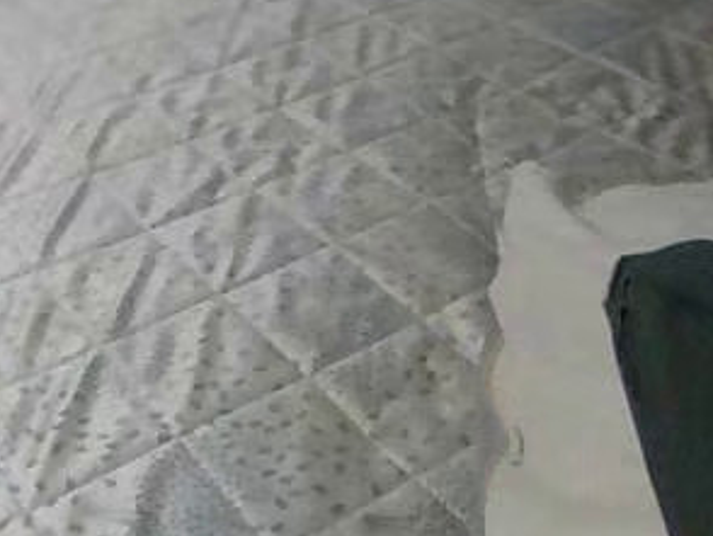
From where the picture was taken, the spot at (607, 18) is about 103 centimeters away.
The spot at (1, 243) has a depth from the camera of 74 centimeters.
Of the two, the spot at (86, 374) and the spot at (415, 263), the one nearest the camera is the spot at (86, 374).
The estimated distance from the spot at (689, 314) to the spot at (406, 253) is 65 centimeters.
